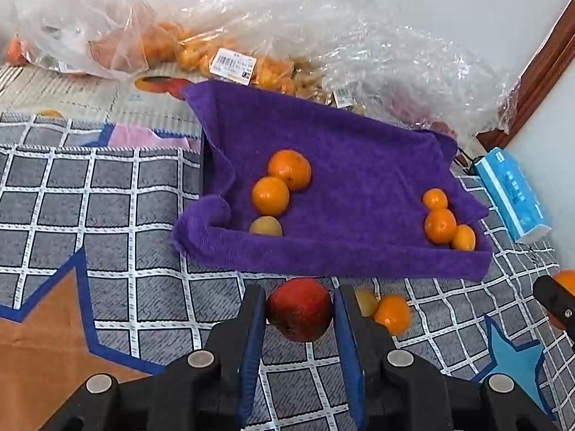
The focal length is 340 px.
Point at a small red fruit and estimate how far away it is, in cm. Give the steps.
Pixel: (299, 314)
Edges: (279, 286), (325, 332)
Span in pixels = √((325 − 279)² + (332 − 286)²) = 65 px
Real span ≈ 2.4 cm
Distance = focal length × real span ÷ span in pixels = 340 × 2.4 ÷ 65 = 12.6 cm
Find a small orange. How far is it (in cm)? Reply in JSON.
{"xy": [394, 314], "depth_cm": 25.8}
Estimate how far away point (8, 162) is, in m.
0.215
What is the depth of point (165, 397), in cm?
6.2
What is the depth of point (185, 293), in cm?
22.7
